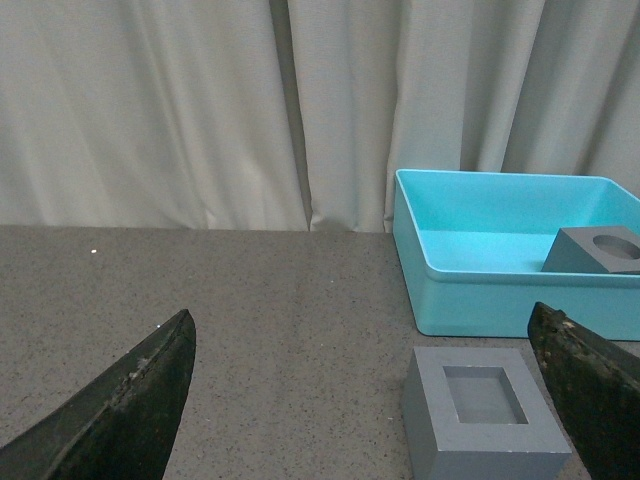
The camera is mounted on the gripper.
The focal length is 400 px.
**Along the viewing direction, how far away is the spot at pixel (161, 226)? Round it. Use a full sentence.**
In camera coordinates, the spot at pixel (161, 226) has a depth of 0.63 m.

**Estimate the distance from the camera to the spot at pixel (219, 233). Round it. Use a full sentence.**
The distance from the camera to the spot at pixel (219, 233) comes out to 0.62 m.

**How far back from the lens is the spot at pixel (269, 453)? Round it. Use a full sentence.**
The depth of the spot at pixel (269, 453) is 0.34 m.

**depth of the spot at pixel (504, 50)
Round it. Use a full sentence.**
The estimated depth of the spot at pixel (504, 50) from the camera is 0.50 m.

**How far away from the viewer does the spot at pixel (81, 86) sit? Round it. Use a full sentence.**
The estimated depth of the spot at pixel (81, 86) from the camera is 0.51 m.

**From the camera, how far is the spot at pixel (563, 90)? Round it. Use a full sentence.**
The spot at pixel (563, 90) lies at roughly 0.54 m from the camera.

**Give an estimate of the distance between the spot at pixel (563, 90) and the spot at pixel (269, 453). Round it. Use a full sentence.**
In the real scene, the spot at pixel (563, 90) and the spot at pixel (269, 453) are separated by 0.57 m, point to point.

